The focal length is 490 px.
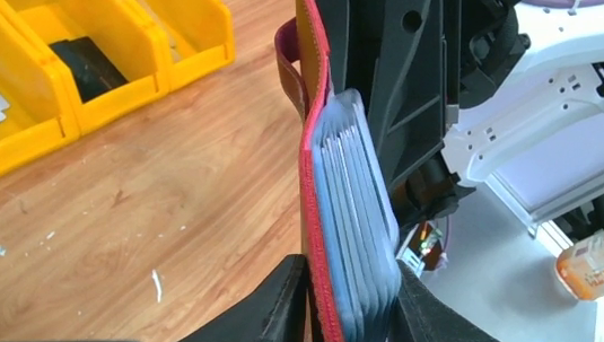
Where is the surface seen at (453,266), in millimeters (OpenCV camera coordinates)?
(236, 149, 733)

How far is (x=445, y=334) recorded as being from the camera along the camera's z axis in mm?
82

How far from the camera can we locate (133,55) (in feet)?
1.886

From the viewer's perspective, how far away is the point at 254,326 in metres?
0.089

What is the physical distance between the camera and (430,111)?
8.67 inches

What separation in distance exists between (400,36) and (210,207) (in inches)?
16.35

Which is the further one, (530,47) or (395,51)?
(530,47)

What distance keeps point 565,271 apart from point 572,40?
0.626 meters

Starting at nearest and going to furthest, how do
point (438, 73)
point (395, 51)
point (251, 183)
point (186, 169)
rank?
1. point (395, 51)
2. point (438, 73)
3. point (186, 169)
4. point (251, 183)

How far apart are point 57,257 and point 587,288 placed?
83.9 cm

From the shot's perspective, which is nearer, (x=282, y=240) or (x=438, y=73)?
(x=438, y=73)

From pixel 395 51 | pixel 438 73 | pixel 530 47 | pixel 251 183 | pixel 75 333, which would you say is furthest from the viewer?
pixel 251 183

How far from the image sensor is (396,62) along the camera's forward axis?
0.620ft

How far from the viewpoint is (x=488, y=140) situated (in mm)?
560

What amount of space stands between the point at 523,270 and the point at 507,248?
0.155 feet

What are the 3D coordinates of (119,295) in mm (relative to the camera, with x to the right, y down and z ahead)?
(-172, 118, 472)

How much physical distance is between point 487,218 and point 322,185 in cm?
79.6

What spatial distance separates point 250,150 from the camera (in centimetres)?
64.3

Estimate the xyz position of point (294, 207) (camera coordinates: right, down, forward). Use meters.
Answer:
(-0.009, 0.047, 0.633)

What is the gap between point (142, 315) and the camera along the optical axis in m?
0.472

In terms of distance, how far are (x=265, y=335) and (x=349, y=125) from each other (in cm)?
7.3

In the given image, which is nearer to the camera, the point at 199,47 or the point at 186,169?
the point at 186,169

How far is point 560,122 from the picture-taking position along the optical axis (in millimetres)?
516
